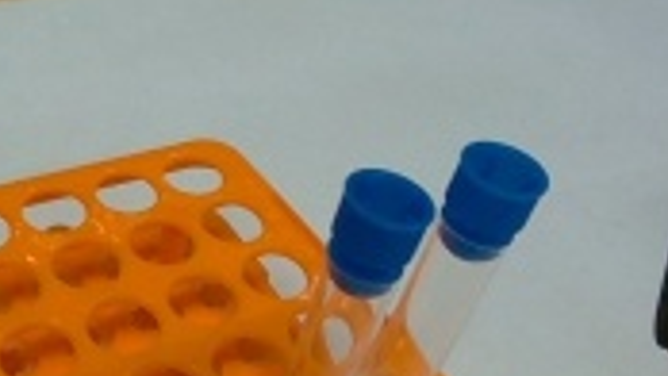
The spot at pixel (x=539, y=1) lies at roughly 53 cm from the camera.
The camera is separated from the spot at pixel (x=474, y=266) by 17 cm.
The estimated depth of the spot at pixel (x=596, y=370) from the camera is 30 cm.
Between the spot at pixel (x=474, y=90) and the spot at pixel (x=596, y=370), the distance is 17 cm.
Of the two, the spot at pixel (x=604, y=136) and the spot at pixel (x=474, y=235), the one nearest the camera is the spot at pixel (x=474, y=235).
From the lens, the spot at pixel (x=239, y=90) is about 38 cm away.
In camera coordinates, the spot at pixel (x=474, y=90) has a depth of 43 cm.
